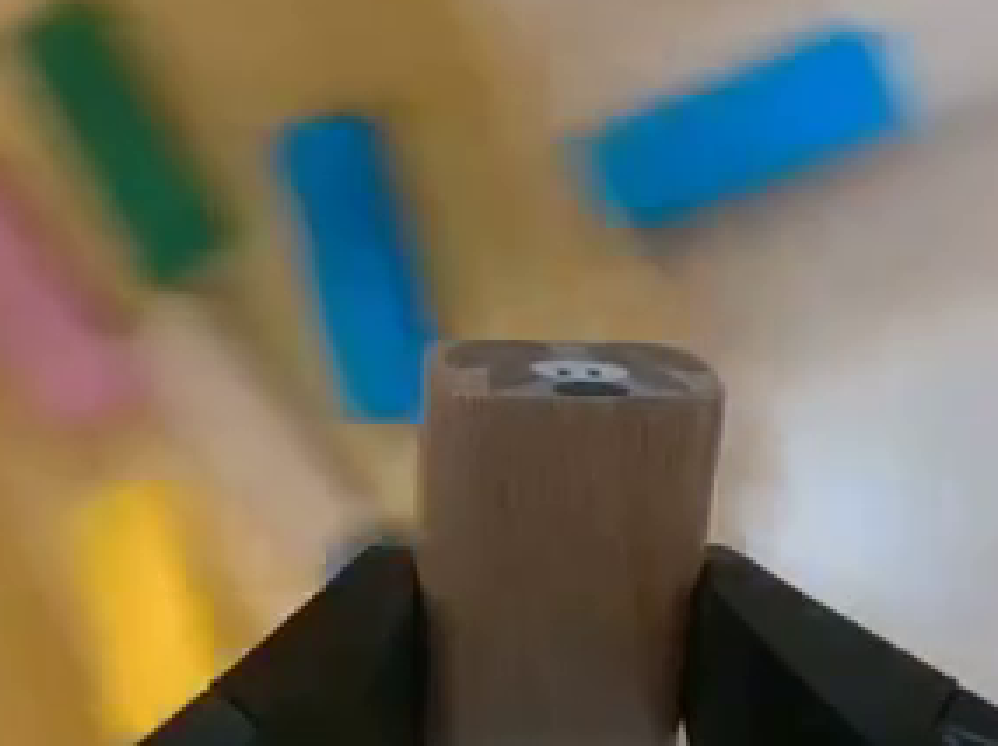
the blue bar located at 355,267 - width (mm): 27
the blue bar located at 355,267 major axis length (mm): 78
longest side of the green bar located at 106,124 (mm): 78
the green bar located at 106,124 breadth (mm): 27
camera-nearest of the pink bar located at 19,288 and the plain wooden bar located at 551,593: plain wooden bar
